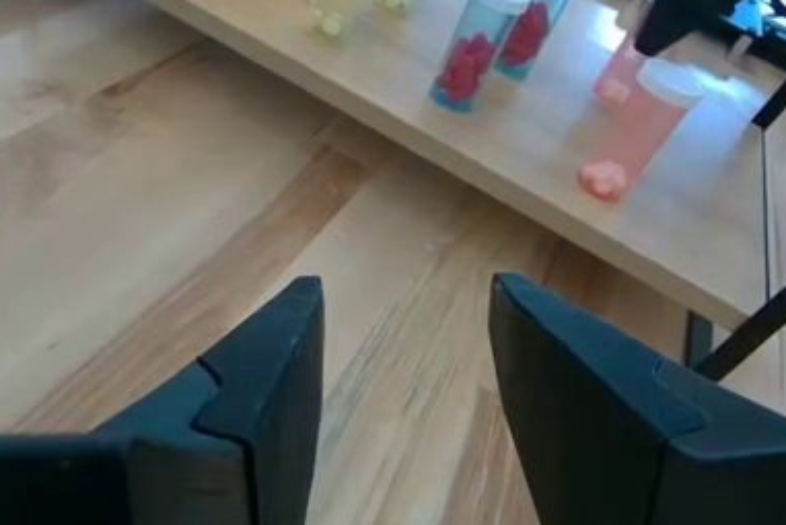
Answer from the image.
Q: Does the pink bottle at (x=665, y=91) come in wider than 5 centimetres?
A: no
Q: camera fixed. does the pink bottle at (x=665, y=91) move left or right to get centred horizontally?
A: left
